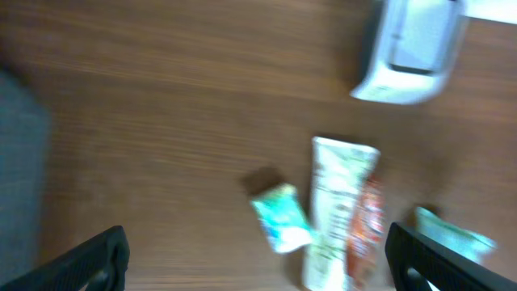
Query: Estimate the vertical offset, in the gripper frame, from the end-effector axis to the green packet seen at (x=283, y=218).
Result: 0.143 metres down.
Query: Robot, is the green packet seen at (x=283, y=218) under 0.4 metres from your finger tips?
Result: Yep.
